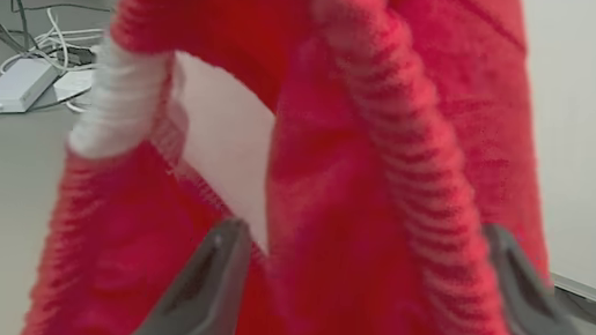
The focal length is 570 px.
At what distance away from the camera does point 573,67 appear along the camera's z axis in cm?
56.2

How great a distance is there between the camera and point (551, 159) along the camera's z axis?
62.4cm

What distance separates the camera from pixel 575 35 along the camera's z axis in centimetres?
54.5

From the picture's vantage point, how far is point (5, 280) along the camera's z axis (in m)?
0.83

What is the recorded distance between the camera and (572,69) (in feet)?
1.85
